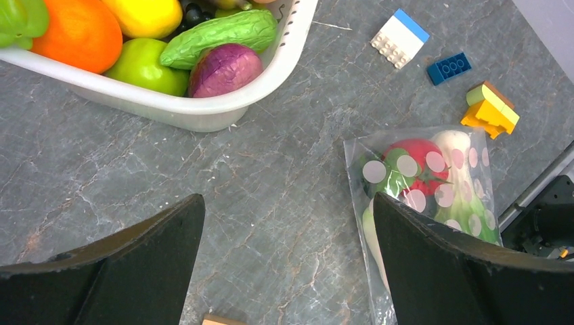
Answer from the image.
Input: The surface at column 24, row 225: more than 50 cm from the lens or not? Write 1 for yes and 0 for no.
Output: 0
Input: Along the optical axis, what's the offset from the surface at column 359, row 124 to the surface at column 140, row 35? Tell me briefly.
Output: Around -11.8 cm, I think.
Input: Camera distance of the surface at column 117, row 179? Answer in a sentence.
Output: I'd say 33.3 cm.
